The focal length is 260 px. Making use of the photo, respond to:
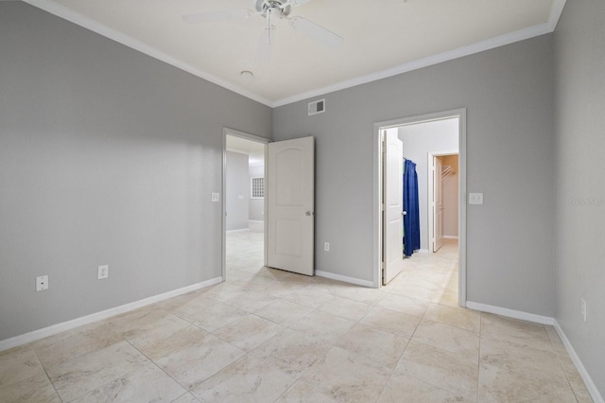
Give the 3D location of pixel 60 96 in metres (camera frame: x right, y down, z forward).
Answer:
(-2.00, -0.86, 2.13)

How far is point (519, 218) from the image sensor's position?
237 centimetres

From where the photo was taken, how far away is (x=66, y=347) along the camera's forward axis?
1920mm

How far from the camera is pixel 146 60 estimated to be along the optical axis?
2666mm

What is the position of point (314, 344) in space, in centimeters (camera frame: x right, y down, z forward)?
(9, 110, 197)

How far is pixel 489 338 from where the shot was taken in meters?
2.06

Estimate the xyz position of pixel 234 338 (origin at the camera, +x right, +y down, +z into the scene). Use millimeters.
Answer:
(-543, 1097, 2066)

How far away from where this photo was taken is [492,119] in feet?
8.13

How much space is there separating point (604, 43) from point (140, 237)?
3698 mm

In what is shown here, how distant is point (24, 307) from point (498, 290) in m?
4.05

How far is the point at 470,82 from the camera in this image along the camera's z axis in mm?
2592

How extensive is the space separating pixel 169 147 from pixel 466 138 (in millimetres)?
3148

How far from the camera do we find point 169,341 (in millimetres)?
2012

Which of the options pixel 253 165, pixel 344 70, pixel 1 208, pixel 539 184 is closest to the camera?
pixel 1 208

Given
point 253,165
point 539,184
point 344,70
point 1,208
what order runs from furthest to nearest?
point 253,165
point 344,70
point 539,184
point 1,208

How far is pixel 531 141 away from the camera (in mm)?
2305

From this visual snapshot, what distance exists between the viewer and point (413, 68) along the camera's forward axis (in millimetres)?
2904

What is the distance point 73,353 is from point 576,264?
357 centimetres

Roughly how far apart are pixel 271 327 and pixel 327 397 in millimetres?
883

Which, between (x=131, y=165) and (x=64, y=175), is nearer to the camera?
(x=64, y=175)

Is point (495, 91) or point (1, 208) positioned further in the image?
point (495, 91)

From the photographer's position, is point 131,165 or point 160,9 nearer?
point 160,9

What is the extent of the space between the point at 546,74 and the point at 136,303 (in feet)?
14.4
